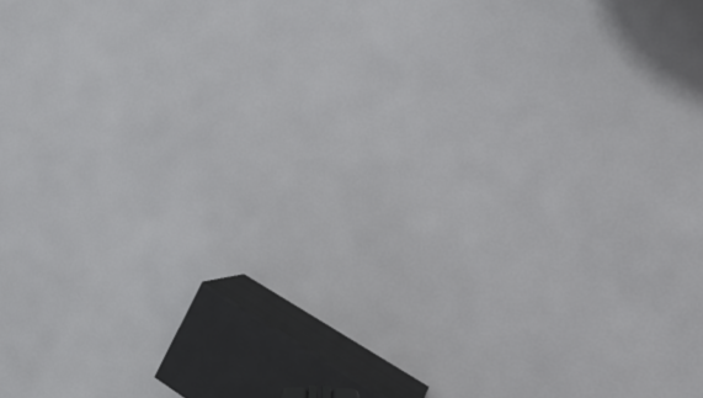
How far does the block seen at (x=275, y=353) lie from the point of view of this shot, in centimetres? About 15.4 cm
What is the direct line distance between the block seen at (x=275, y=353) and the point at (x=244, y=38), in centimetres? About 9.6 cm
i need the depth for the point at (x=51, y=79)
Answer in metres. About 0.207 m
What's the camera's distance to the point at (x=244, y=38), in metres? About 0.191 m
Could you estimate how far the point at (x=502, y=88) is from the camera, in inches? About 6.8 in
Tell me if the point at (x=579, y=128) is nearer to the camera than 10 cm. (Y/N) N
